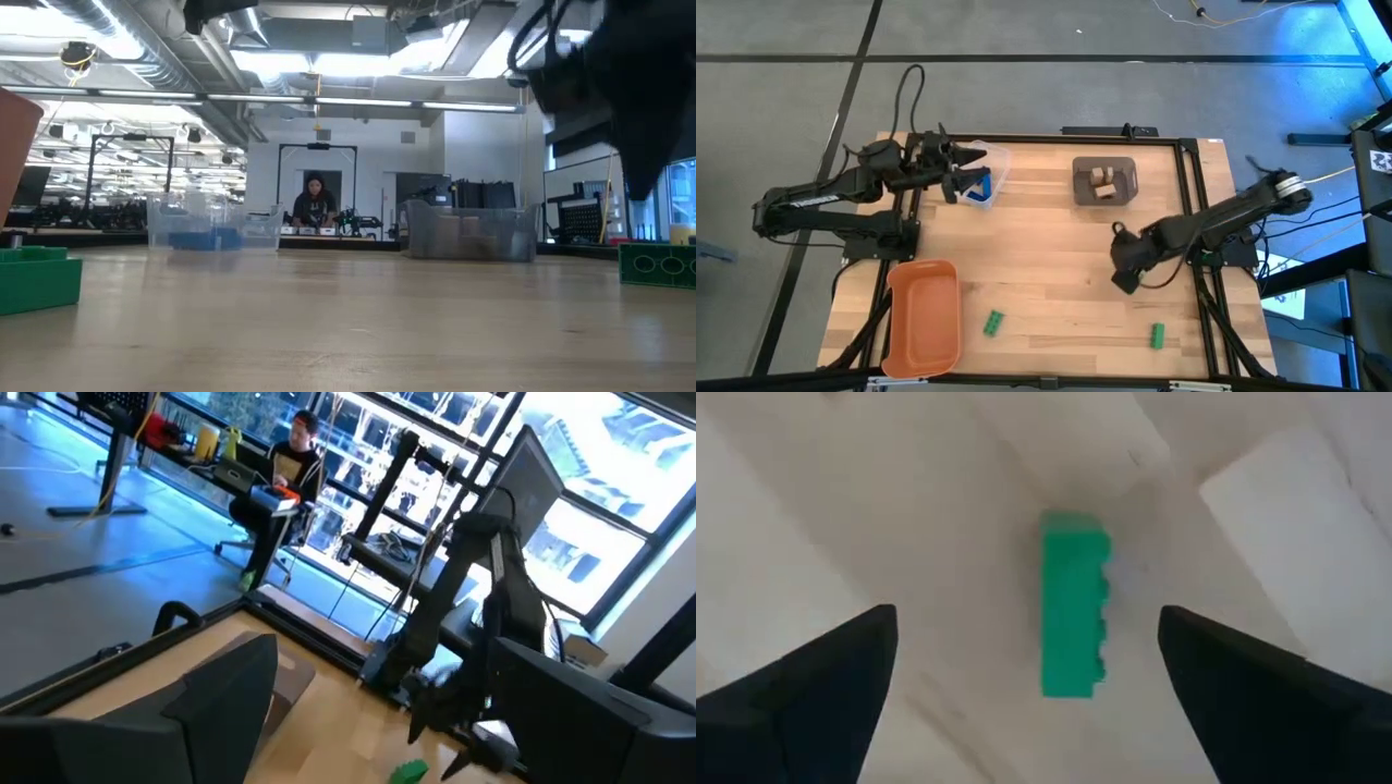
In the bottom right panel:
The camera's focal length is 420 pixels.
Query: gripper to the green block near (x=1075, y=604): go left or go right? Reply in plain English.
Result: The lateral correction needed for the green block near (x=1075, y=604) is to the right.
